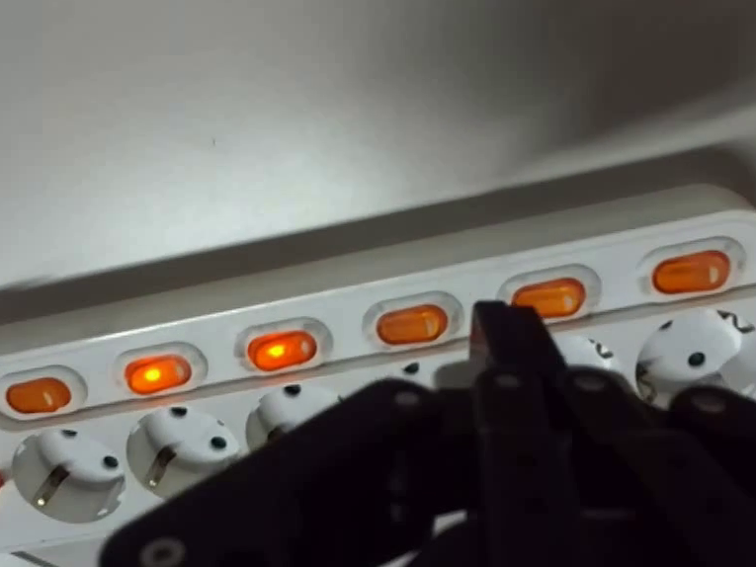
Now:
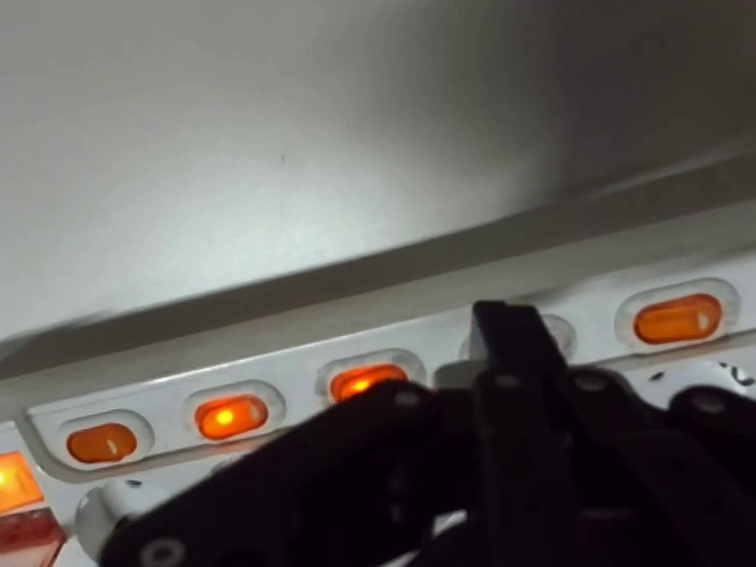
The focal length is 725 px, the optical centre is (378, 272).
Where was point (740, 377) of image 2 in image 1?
[602, 351]
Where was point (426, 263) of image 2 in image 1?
[341, 243]
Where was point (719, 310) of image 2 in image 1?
[583, 292]
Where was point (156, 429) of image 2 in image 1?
[89, 383]
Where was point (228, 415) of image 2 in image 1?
[155, 372]
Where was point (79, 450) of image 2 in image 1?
[17, 402]
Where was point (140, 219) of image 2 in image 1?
[80, 193]
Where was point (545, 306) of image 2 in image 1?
[438, 284]
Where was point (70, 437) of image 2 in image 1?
[9, 389]
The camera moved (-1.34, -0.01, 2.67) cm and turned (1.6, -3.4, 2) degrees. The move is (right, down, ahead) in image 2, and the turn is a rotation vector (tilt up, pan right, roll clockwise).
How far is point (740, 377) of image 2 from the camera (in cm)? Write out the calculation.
Match in image 1: (602, 351)
Lens distortion: small
With the camera's turn undone = (602, 351) rotated by (-1.6, 3.4, -2) degrees = (654, 365)
Disparity in x = 654 - 740 = -86 px
Pixels from centre = 654 - 378 = 276 px
Depth = (focal length * move right - pixels from centre * move ahead) / disparity = (725 * (-1.34) - 276 * 2.67) / (-86) = (-971.5 - 736.92) / (-86) = -1708.42 / (-86) = 19.9 cm
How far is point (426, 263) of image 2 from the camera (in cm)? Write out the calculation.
Match in image 1: (341, 243)
Lens distortion: small
With the camera's turn undone = (341, 243) rotated by (-1.6, 3.4, -2) degrees = (383, 264)
Disparity in x = 383 - 426 = -43 px
Pixels from centre = 383 - 378 = 5 px
Depth = (focal length * move right - pixels from centre * move ahead) / disparity = (725 * (-1.34) - 5 * 2.67) / (-43) = (-971.5 - 13.35) / (-43) = -984.85 / (-43) = 22.9 cm
